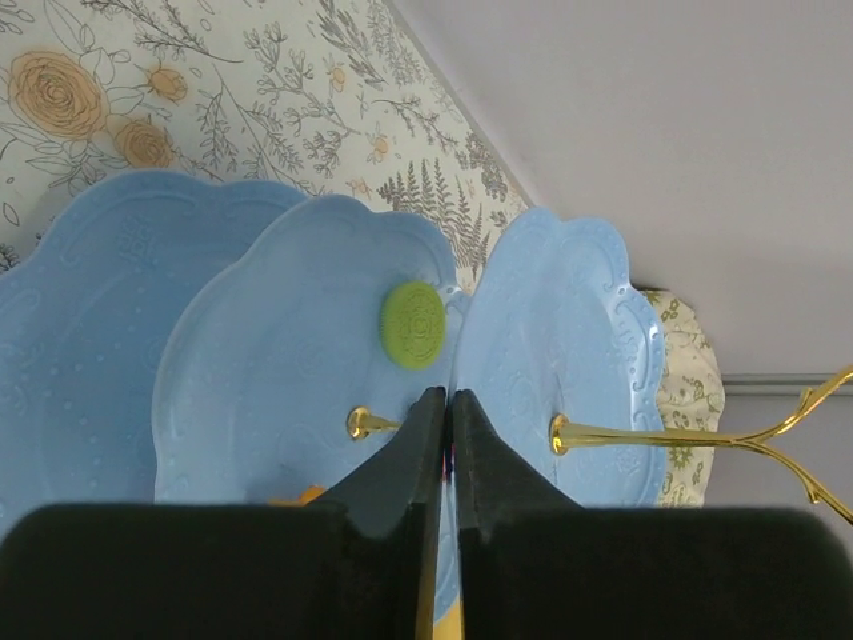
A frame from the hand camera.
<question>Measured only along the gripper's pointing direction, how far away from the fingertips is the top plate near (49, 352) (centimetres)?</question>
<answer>6.6</answer>
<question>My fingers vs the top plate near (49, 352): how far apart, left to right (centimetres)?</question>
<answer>17.4 left</answer>
